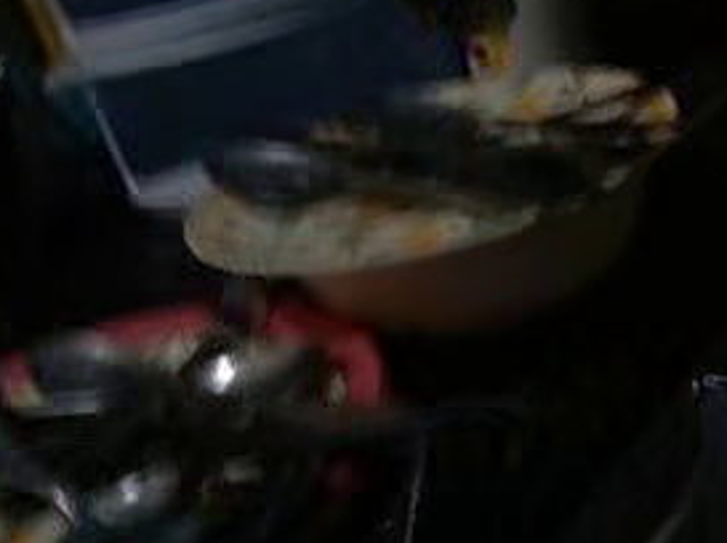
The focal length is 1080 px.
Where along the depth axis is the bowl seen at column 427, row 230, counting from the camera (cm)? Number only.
35.8
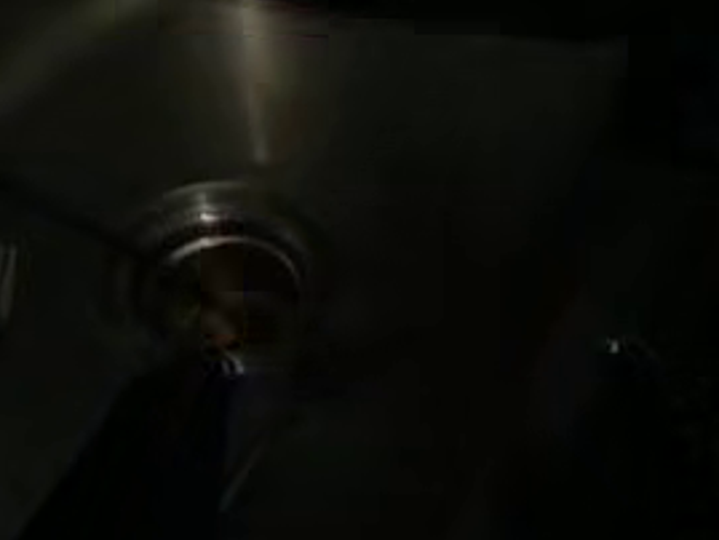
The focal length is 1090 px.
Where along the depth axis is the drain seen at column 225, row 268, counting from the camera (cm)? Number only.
43.7
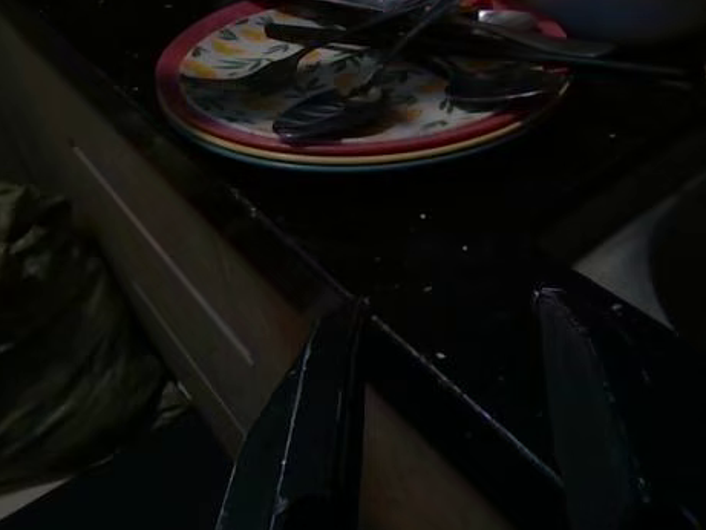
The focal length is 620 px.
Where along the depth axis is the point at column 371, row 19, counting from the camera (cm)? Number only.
34.2
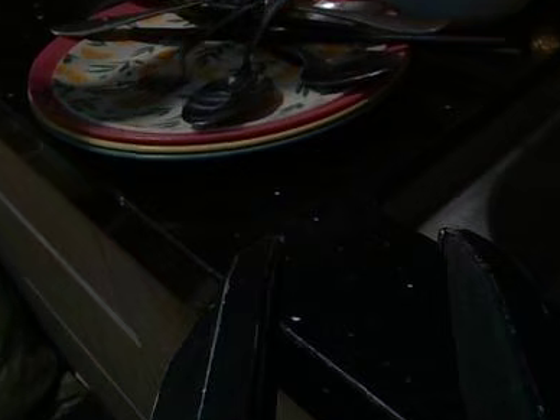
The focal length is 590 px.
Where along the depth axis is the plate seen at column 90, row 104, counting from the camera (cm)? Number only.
30.7
